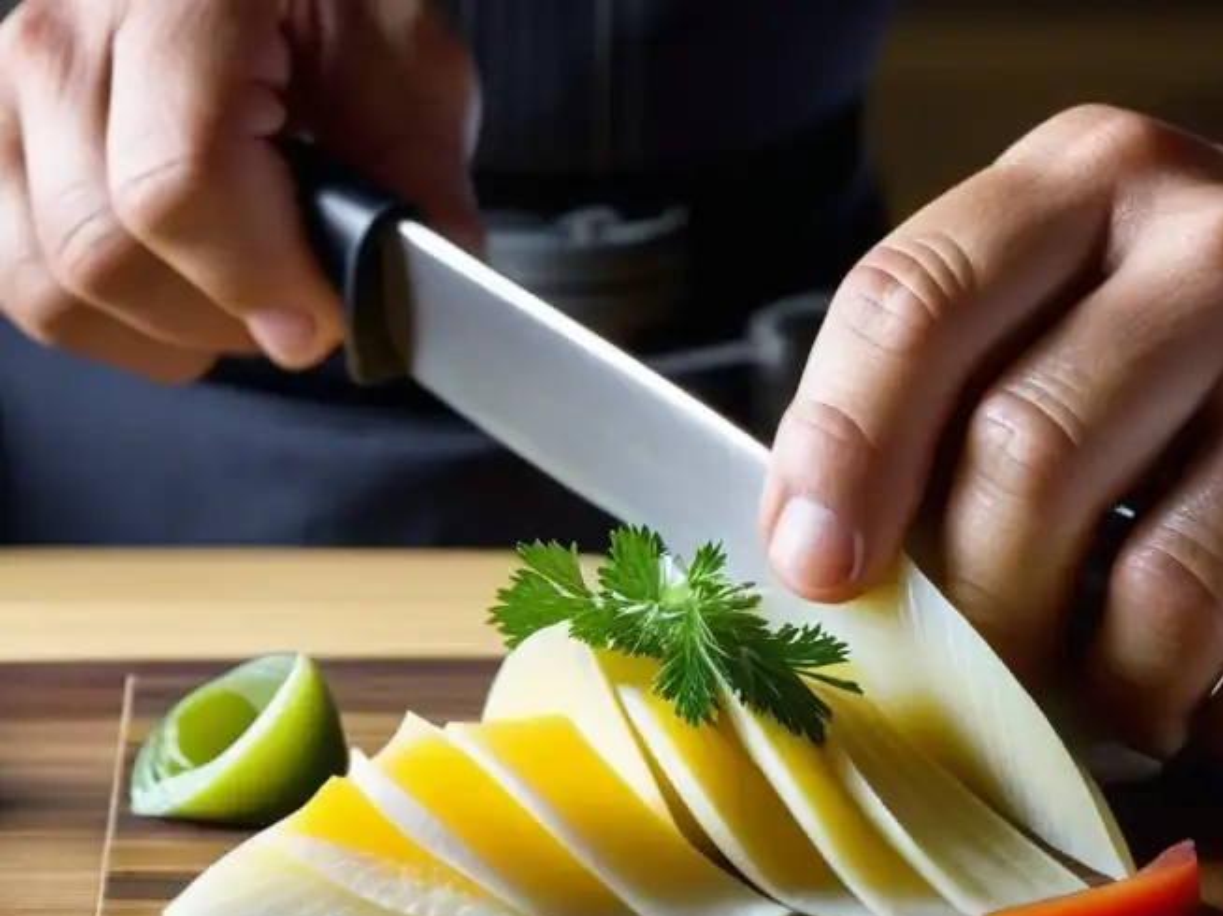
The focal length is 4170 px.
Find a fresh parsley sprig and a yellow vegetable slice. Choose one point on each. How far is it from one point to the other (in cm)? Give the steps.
Fresh parsley sprig: at (676, 627), depth ≈ 86.9 cm
Yellow vegetable slice: at (964, 711), depth ≈ 87.9 cm
Gap across the image ≈ 6.2 cm
Depth gap = 87.9 - 86.9 = 1.0 cm
Total distance = sqrt(gap across the image^2 + depth gap^2) = sqrt(6.2^2 + 1.0^2) = 6.3 cm
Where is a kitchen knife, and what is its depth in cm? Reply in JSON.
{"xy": [681, 490], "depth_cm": 93.7}
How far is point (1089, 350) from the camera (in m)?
0.855
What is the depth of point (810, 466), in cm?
85.1
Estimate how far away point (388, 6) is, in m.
1.072
